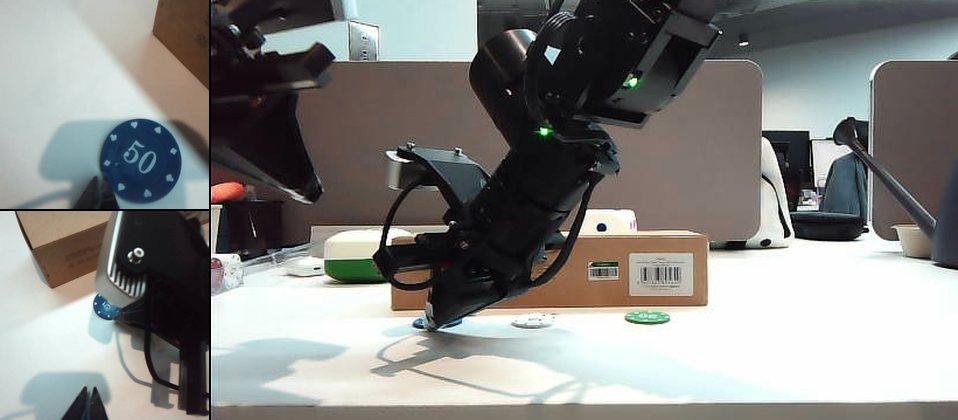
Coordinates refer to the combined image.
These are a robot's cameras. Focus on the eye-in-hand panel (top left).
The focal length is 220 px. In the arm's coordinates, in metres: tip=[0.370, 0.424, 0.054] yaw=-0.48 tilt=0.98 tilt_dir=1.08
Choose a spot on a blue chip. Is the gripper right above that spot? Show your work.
Blue chip: pixel (141, 159)
Spot straight below the gripper: (102, 178)
Error right in the image ~ 0.018 m
Error up in the image ~ 0.009 m
Image right, in the arm's axes = (cos(yaw), sin(yaw)) = (cos(-0.48), sin(-0.48)) = (0.887, -0.462)
Image up, in the arm's axes = (-sin(yaw), cos(yaw)) = (0.462, 0.887)
Move = error right * image right + error up * image up = 0.018 * (0.887, -0.462) + 0.009 * (0.462, 0.887) = (0.020, 0.000) m
Goal = tip + move = (0.370, 0.424) + (0.020, 0.000) = (0.390, 0.424) m
Length of the move = sqrt(0.020**2 + 0.000**2) = 0.02000 m
Lined up (within 0.02 m)? 0.02000 >= 0.02, so no
